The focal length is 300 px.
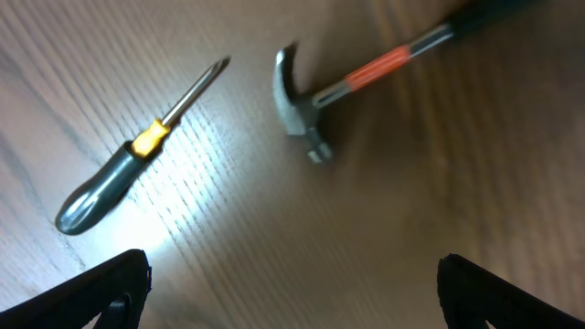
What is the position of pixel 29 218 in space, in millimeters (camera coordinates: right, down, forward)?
(-184, 38, 204)

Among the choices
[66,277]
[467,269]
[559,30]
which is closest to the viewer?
[467,269]

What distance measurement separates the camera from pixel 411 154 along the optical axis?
18.7 cm

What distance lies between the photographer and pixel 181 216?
20.2cm

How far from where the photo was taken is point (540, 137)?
184mm

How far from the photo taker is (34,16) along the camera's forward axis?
0.166 metres

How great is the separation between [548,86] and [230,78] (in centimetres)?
18.9

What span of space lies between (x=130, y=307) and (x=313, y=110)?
0.404 ft

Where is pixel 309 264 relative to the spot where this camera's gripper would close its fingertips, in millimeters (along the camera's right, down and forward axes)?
(12, 38, 117)

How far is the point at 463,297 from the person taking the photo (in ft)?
0.267

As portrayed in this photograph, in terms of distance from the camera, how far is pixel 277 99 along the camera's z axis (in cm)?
17.4

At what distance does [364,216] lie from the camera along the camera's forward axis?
20.0cm

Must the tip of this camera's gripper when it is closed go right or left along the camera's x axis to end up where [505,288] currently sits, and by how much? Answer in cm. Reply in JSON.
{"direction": "right", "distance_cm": 5.1}

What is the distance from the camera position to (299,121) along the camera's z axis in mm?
167

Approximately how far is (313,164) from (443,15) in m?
0.113

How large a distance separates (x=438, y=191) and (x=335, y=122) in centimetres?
8.3

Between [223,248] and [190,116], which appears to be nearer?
[190,116]

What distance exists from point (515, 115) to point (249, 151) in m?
0.165

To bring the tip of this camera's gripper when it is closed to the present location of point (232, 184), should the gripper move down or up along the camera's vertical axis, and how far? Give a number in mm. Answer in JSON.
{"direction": "up", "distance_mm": 21}

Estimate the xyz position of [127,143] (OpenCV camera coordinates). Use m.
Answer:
(-0.100, -0.012, 0.177)

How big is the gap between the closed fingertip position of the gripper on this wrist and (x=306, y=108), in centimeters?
9.6

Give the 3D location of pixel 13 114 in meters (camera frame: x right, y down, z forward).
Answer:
(-0.175, -0.031, 0.183)

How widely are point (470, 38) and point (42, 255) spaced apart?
31.7 cm

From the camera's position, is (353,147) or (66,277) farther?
(66,277)

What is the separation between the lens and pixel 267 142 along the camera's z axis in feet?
0.610

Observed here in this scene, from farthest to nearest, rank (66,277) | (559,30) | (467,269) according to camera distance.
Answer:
(66,277)
(559,30)
(467,269)
